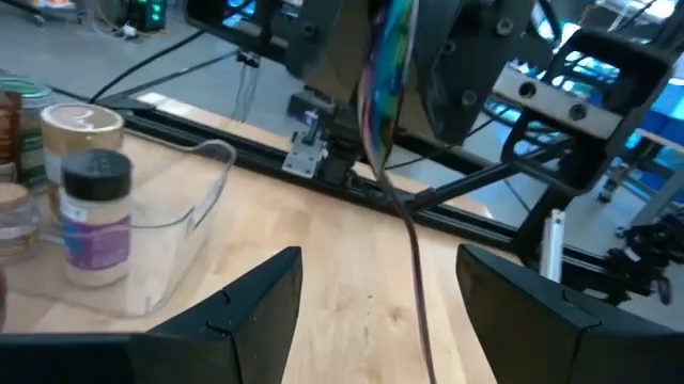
Looking at point (653,171) and point (245,294), the one further back is point (653,171).
Seen from the camera, point (166,80) lies further off than point (205,142) by about 8.2 feet.
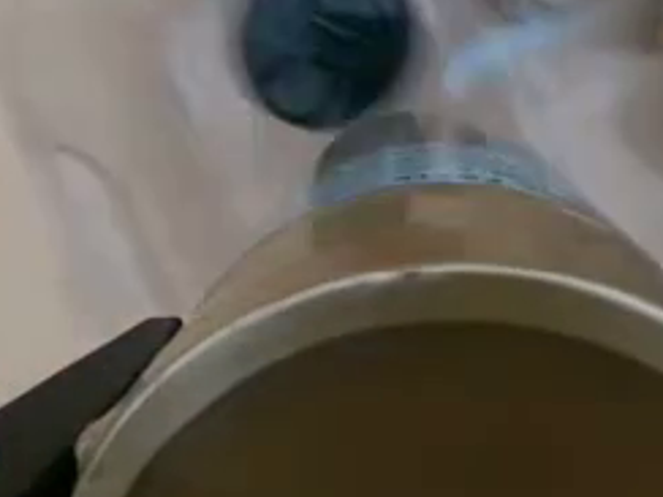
Looking at point (101,327) and point (582,490), the one further back is point (101,327).
Seen from the camera, point (44,253) lies further off than point (457,259) by about 0.9 feet.
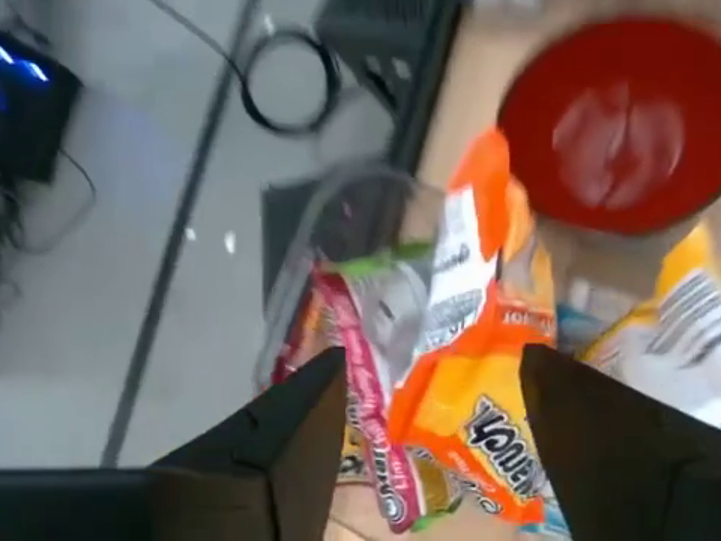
Looking at the orange packet seen at (490,353) and the red bowl seen at (630,120), the one further back is the red bowl.
Seen from the camera, point (573,196) lies further off than point (595,408) by about 0.5 feet.
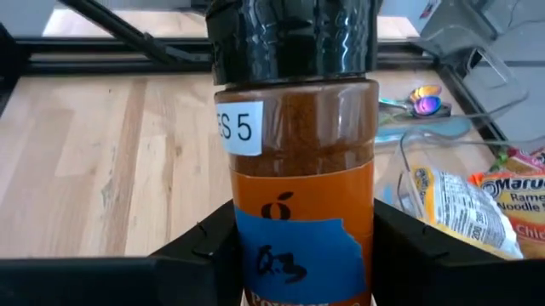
Looking at point (285,142) and point (169,81), the one further back is point (169,81).
Seen from the camera, point (499,146) lies further off than point (145,145) by about 0.2 feet.
